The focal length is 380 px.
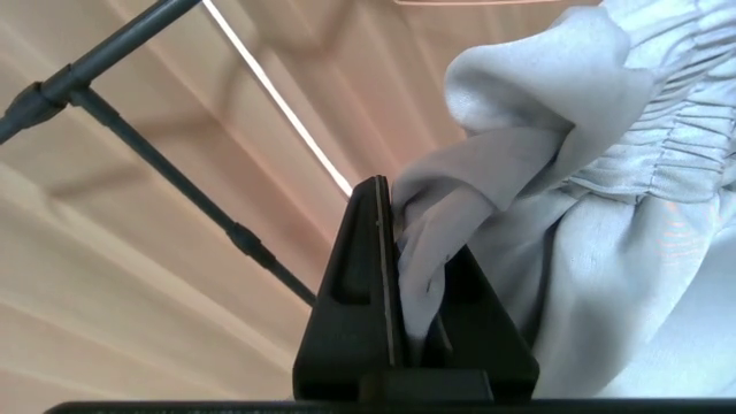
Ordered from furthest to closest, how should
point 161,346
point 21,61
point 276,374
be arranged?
point 276,374 → point 161,346 → point 21,61

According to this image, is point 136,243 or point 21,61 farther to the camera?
point 136,243

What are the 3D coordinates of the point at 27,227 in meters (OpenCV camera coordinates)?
(-0.594, 0.033, 0.672)

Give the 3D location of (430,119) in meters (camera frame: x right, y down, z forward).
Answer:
(0.141, -0.179, 0.747)

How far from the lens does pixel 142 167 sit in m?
0.68

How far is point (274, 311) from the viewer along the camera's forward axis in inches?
37.74

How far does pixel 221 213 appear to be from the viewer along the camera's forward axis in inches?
20.83

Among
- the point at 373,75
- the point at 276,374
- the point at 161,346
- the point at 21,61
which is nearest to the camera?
the point at 21,61

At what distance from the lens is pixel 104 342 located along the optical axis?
2.818ft

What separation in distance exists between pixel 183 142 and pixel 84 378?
72.5 cm

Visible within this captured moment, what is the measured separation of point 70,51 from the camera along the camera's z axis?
503mm

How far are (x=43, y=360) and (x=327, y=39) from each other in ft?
3.13

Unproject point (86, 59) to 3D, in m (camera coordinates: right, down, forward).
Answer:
(-0.279, -0.153, 0.383)

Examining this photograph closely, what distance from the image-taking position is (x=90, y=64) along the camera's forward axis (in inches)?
15.15

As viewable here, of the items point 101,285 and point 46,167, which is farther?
point 101,285

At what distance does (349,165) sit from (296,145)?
10.7 centimetres

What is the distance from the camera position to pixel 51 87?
0.39m

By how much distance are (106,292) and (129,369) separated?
10.68 inches

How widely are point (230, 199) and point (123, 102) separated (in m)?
0.24

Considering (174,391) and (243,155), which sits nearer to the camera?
(243,155)

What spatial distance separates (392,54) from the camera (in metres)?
0.65

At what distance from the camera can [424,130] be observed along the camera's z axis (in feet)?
2.49

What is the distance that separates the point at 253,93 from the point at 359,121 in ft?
0.64
